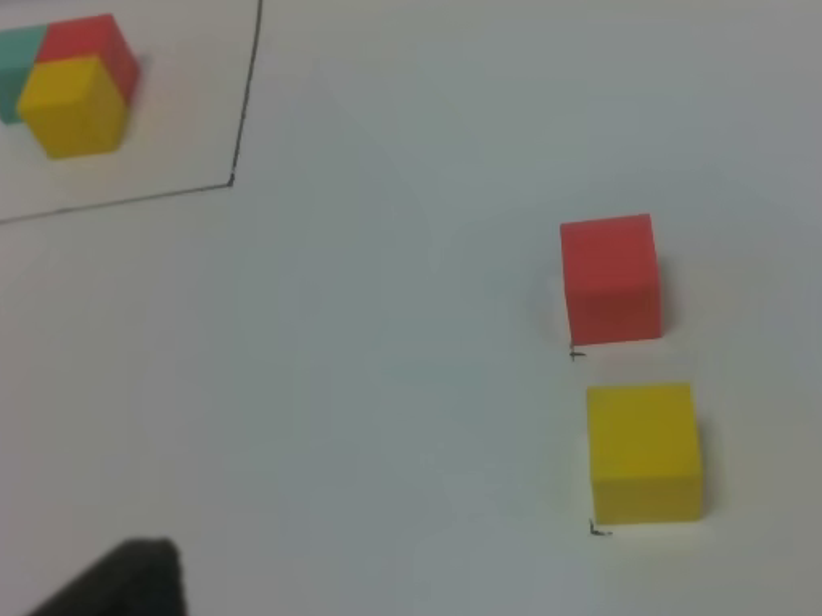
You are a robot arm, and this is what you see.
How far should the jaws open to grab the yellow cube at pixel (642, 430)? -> about 3.9 centimeters
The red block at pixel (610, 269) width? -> about 3.9 centimeters
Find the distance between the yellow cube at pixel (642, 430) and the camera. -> about 36.1 centimeters
